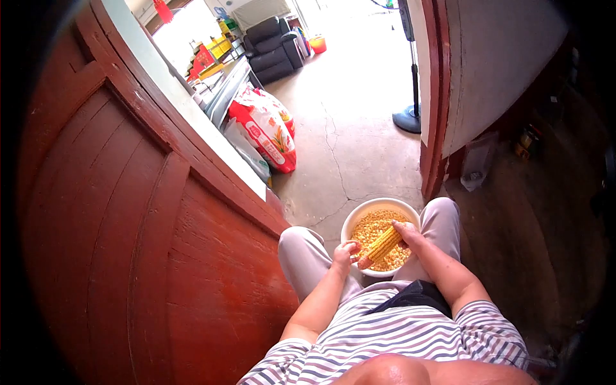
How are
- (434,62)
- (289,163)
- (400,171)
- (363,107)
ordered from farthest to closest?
1. (363,107)
2. (289,163)
3. (400,171)
4. (434,62)

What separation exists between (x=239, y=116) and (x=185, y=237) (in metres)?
0.807

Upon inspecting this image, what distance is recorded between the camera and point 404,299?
1.124ft

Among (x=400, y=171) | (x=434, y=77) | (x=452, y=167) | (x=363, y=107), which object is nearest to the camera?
(x=434, y=77)

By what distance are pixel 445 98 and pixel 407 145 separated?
772 mm

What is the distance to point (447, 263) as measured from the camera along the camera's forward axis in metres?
0.366

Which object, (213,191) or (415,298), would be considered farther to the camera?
(213,191)

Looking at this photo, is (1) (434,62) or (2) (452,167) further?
(2) (452,167)

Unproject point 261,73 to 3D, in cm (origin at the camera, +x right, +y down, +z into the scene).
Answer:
(-86.9, -183.4, 252.6)

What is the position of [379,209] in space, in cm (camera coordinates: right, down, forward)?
(24.2, 6.4, 74.6)

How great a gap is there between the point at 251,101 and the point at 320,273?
1.000 metres

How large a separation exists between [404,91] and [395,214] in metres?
1.685

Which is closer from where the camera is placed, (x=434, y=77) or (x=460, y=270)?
(x=460, y=270)

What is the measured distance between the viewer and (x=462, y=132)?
55.1cm

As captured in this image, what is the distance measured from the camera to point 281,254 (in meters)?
0.569

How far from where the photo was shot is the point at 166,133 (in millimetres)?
370

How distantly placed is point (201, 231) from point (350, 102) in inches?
65.84

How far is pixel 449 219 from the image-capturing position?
1.535 ft

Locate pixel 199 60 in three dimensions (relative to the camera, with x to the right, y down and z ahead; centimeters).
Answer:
(-160.7, -179.4, 184.4)

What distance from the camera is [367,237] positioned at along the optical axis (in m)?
0.688

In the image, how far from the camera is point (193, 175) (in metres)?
0.448

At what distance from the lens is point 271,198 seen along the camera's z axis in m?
1.084

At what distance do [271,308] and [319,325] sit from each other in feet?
0.995
